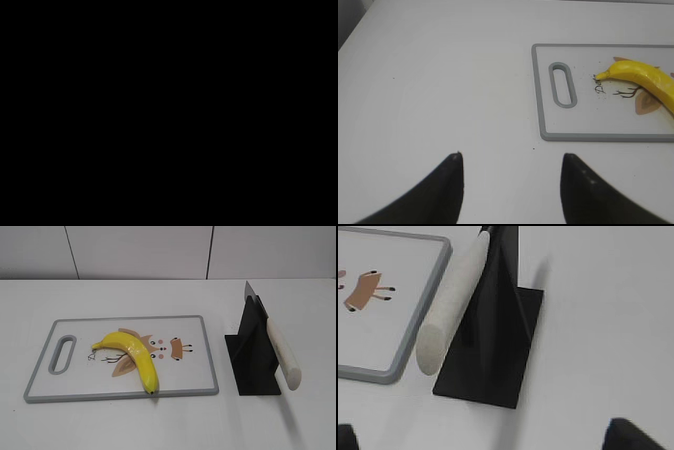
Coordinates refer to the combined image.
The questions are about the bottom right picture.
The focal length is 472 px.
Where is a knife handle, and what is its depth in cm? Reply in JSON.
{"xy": [451, 302], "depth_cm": 29.5}
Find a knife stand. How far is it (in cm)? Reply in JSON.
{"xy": [499, 331], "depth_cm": 43.3}
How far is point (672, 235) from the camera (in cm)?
56.3
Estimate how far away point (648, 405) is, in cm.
41.4
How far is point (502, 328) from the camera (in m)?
0.441
